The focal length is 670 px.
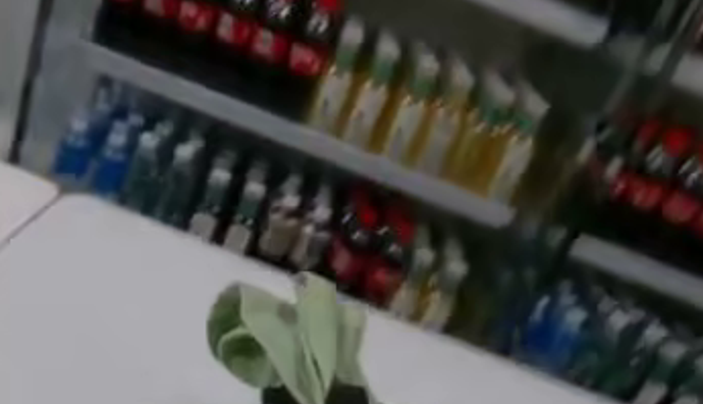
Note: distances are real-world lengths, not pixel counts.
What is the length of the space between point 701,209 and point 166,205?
103.4 centimetres

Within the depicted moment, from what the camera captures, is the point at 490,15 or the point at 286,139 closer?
the point at 286,139

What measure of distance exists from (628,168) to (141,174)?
928 mm

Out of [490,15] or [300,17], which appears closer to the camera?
[300,17]

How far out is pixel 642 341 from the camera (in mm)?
1424

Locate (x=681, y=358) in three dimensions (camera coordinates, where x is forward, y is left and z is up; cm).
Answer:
(144.6, -67.4, -32.3)

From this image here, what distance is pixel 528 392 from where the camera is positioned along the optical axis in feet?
1.91

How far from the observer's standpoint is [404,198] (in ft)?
4.93

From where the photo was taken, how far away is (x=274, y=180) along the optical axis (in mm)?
1411

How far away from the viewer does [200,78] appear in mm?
1223

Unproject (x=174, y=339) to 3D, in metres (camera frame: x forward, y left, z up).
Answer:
(0.454, 0.125, -0.096)

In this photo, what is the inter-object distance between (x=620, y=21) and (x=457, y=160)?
14.10 inches

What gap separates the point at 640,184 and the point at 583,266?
0.32 m

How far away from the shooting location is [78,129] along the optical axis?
125.8 centimetres

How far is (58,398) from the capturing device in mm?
369

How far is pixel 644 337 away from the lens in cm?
142.7

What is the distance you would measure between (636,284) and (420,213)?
53.4 cm

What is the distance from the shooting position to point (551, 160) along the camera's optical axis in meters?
1.26

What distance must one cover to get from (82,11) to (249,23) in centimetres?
32.0

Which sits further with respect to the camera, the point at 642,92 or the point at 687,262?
the point at 687,262

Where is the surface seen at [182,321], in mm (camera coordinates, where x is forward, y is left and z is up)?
(474, 124, -87)
